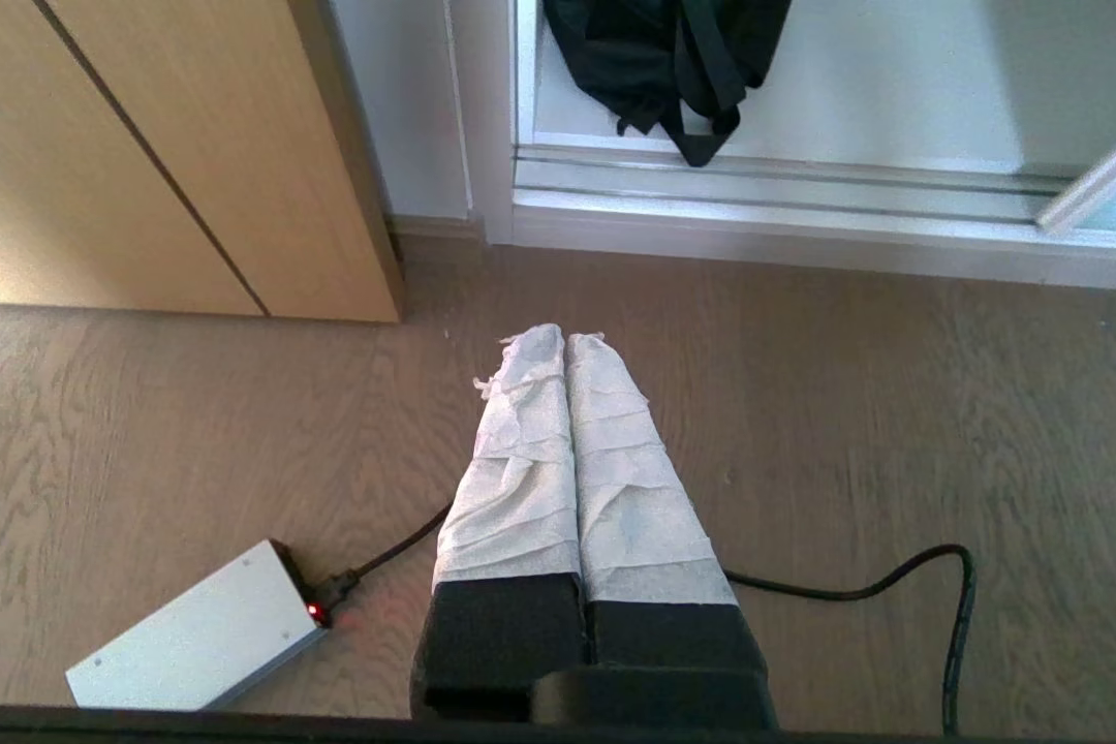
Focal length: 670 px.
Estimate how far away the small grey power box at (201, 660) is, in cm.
62.3
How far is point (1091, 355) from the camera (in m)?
0.754
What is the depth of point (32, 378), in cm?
77.8
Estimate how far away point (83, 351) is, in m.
0.788
